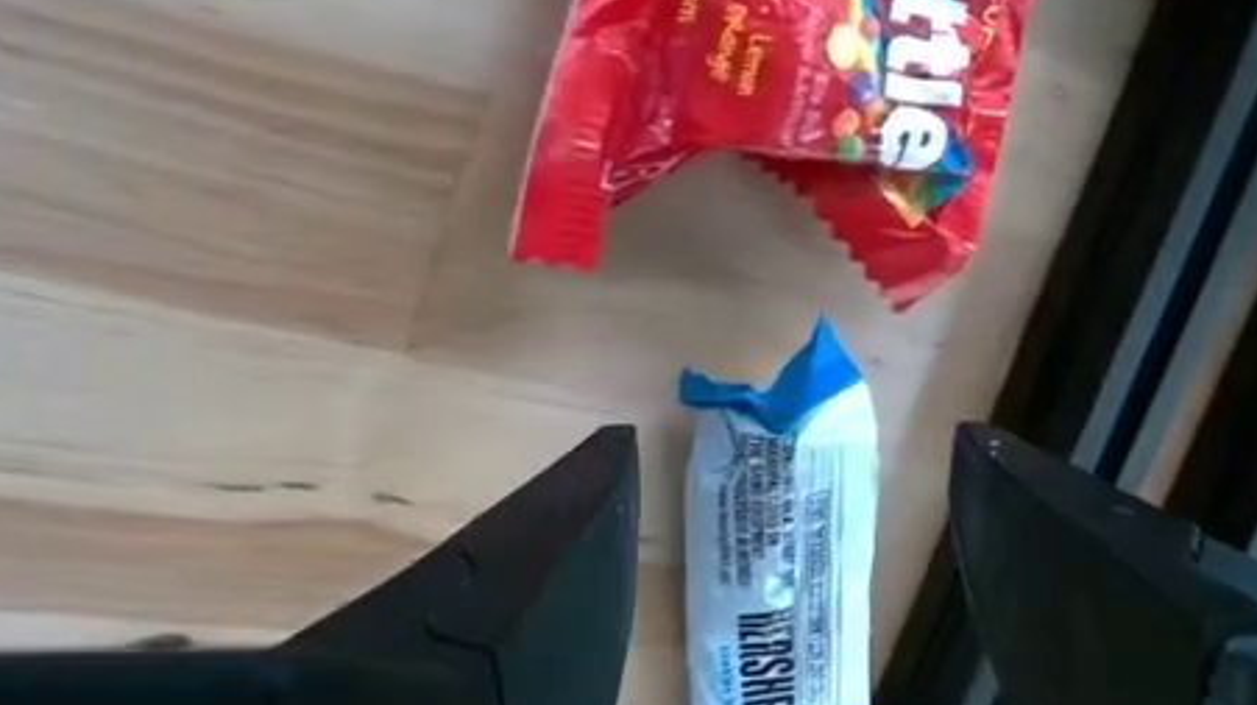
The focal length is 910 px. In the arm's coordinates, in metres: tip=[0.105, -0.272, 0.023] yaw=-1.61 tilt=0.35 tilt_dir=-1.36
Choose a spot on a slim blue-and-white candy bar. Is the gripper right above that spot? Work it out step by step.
Slim blue-and-white candy bar: pixel (773, 572)
Spot straight below the gripper: (750, 404)
Offset right in the image: about 0.004 m
Offset up in the image: about -0.029 m
Image right, in the arm's axes = (cos(yaw), sin(yaw)) = (cos(-1.61), sin(-1.61)) = (-0.039, -0.999)
Image up, in the arm's axes = (-sin(yaw), cos(yaw)) = (0.999, -0.039)
Move = offset right * image right + offset up * image up = 0.004 * (-0.039, -0.999) + (-0.029) * (0.999, -0.039) = (-0.029, -0.003) m
Target = tip + move = (0.105, -0.272) + (-0.029, -0.003) = (0.076, -0.275) m
Length of the move = sqrt((-0.029)^2 + (-0.003)^2) = 0.029 m
Lined up (within 0.02 m)? 0.029 >= 0.02, so no
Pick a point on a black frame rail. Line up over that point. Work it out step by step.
Black frame rail: pixel (1152, 224)
Spot straight below the gripper: (750, 404)
Offset right in the image: about 0.069 m
Offset up in the image: about 0.021 m
Image right, in the arm's axes = (cos(yaw), sin(yaw)) = (cos(-1.61), sin(-1.61)) = (-0.039, -0.999)
Image up, in the arm's axes = (-sin(yaw), cos(yaw)) = (0.999, -0.039)
Move = offset right * image right + offset up * image up = 0.069 * (-0.039, -0.999) + 0.021 * (0.999, -0.039) = (0.018, -0.070) m
Target = tip + move = (0.105, -0.272) + (0.018, -0.070) = (0.123, -0.342) m
Length of the move = sqrt(0.018^2 + (-0.070)^2) = 0.072 m
Lined up before the move (within 0.02 m)? 0.072 >= 0.02, so no
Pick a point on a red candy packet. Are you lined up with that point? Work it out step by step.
Red candy packet: pixel (787, 12)
Spot straight below the gripper: (750, 404)
Offset right in the image: about 0.002 m
Offset up in the image: about 0.052 m
Image right, in the arm's axes = (cos(yaw), sin(yaw)) = (cos(-1.61), sin(-1.61)) = (-0.039, -0.999)
Image up, in the arm's axes = (-sin(yaw), cos(yaw)) = (0.999, -0.039)
Move = offset right * image right + offset up * image up = 0.002 * (-0.039, -0.999) + 0.052 * (0.999, -0.039) = (0.052, -0.004) m
Target = tip + move = (0.105, -0.272) + (0.052, -0.004) = (0.157, -0.276) m
Length of the move = sqrt(0.052^2 + (-0.004)^2) = 0.052 m
Lined up (within 0.02 m)? 0.052 >= 0.02, so no
